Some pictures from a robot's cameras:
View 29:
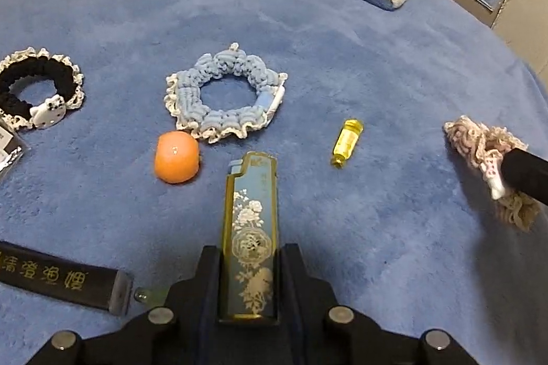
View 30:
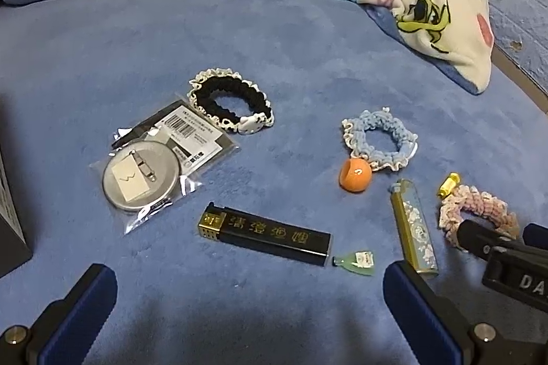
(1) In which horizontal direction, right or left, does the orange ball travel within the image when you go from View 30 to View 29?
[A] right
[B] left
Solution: B
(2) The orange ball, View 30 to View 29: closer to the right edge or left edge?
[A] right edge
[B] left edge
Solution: B
